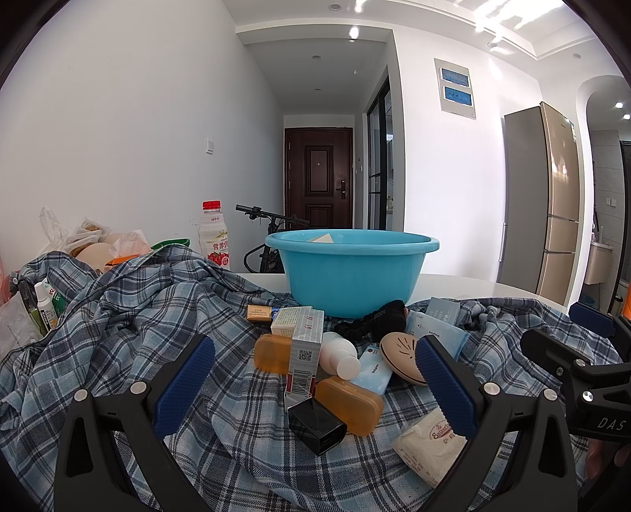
depth at the point at 245,361 (cm)	26.9
camera depth of the point at 359,60 (cm)	187.0
the point at 349,151 depth (from camera) (cm)	388.8
less depth (the point at 336,364 vs the point at 283,256)	point at 336,364
the point at 377,457 distance to camera (cm)	14.3
the point at 387,454 z distance from camera (cm)	14.4
Euclidean distance the point at 387,454 to the point at 377,457 (cm)	0.9
